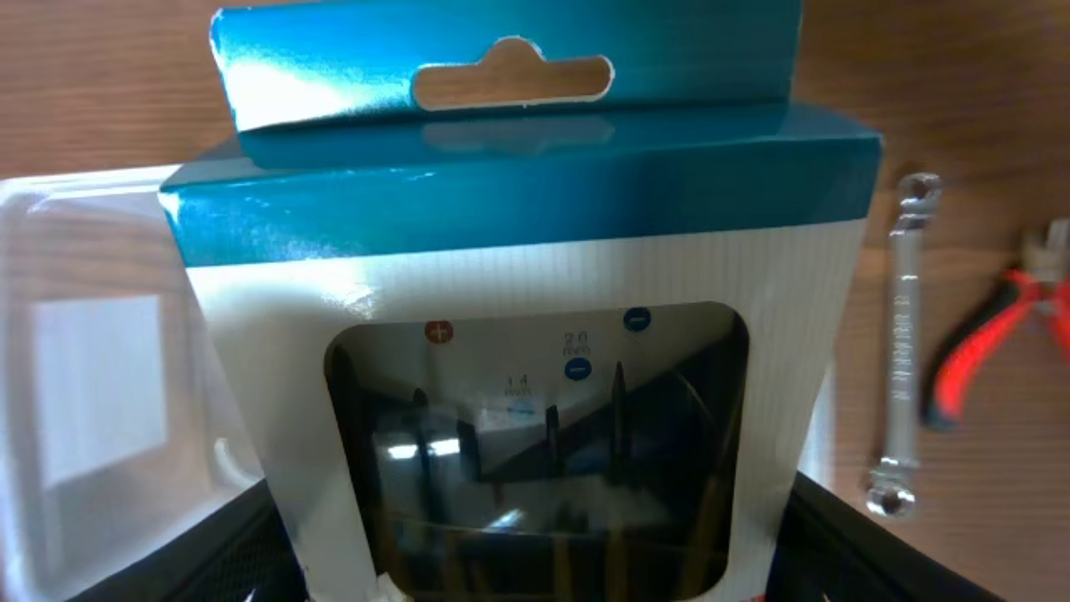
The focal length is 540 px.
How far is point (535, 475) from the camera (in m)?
0.072
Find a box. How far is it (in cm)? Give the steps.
Location: (522, 290)
Opposite edges: (200, 301), (845, 299)
Size in the image = sqrt((845 - 200)**2 + (301 - 299)**2) = 645 px
Actual size ~ 7.2 cm
Depth = focal length * actual size / size in the image = 540 * 7.2 / 645 = 6.0 cm
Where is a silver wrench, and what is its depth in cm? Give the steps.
Location: (890, 495)
Opposite edges: (889, 515), (920, 175)
Size in the image = sqrt((920 - 889)**2 + (515 - 175)**2) = 341 px
Actual size ~ 16.7 cm
Depth = focal length * actual size / size in the image = 540 * 16.7 / 341 = 26.4 cm
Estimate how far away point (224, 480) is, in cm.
31.4
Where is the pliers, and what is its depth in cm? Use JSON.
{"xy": [1034, 285], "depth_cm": 24.7}
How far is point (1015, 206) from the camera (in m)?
0.253
